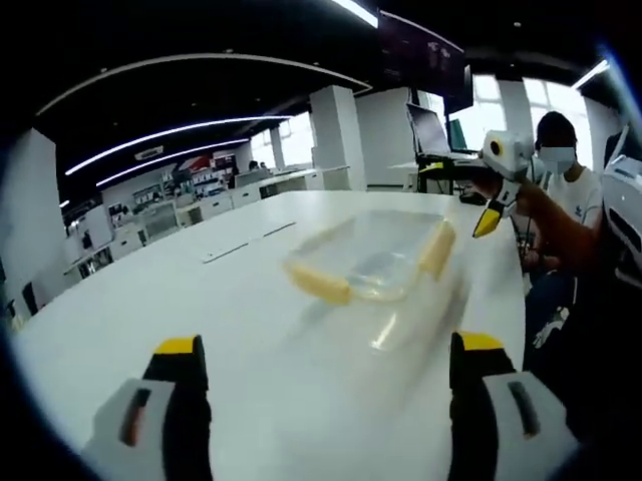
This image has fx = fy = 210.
**Estimate depth: pixel <202, 215>.
(A) 9.8 feet (B) 6.8 feet**
B

**Which is the more faraway one, pixel <377, 194> or pixel <255, 231>?
(A) pixel <377, 194> (B) pixel <255, 231>**
A

**Which one's further back, pixel <403, 165> or pixel <287, 411>?
(A) pixel <287, 411> (B) pixel <403, 165>**
B

**Pixel <287, 411> from pixel <202, 215>, distance?
(A) 13.7 feet (B) 7.9 feet**
B

**Work out whether pixel <230, 131> or pixel <336, 95> is the more distant one.
(A) pixel <336, 95> (B) pixel <230, 131>**
B

